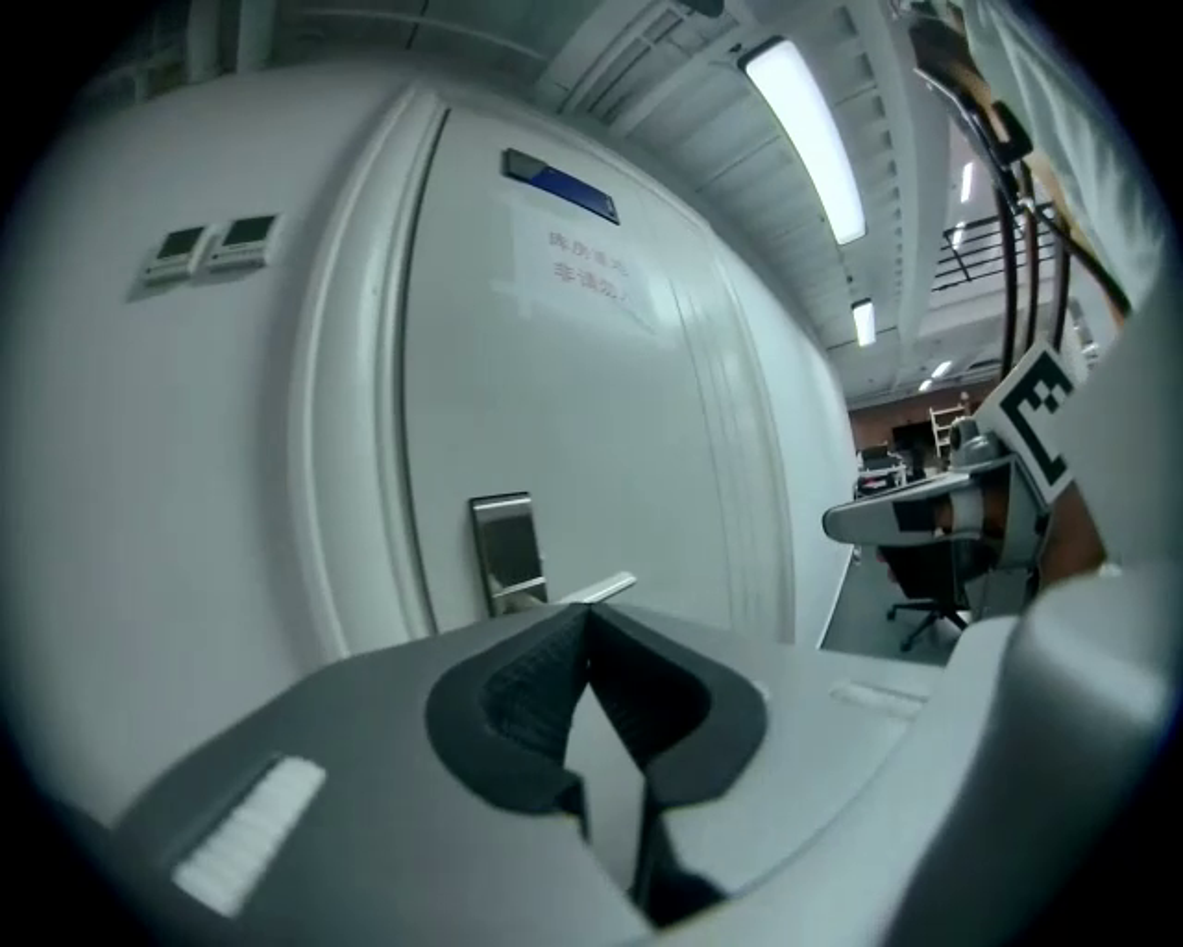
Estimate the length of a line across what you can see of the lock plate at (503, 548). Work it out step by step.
Actual span ≈ 6.5 cm
Edges: (477, 558), (537, 547)
Span in pixels = √((537 - 477)² + (558 - 547)²) = 61 px
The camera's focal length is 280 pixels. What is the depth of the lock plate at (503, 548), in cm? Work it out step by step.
Distance = focal length × actual span / span in pixels = 280 × 6.5 / 61 = 29.8 cm
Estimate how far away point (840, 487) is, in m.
1.755
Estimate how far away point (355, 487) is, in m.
0.209
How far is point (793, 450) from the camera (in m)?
0.985
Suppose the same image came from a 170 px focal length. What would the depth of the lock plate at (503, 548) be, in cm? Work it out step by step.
Distance = focal length × actual span / span in pixels = 170 × 6.5 / 61 = 18.1 cm
